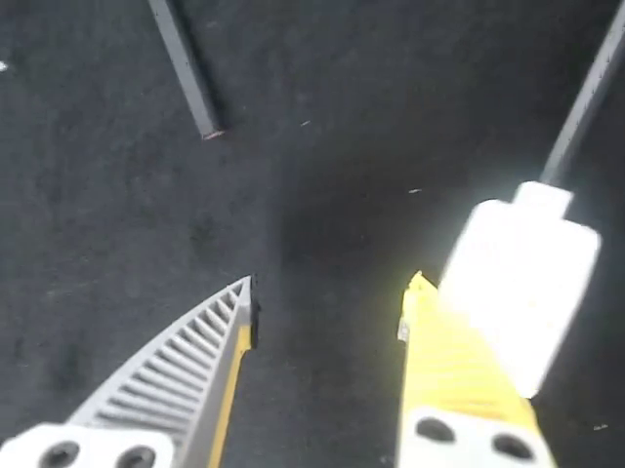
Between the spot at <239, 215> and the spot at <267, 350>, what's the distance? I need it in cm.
4.4cm
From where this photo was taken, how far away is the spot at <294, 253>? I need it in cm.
13.4cm
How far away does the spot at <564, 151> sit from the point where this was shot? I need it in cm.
11.8cm
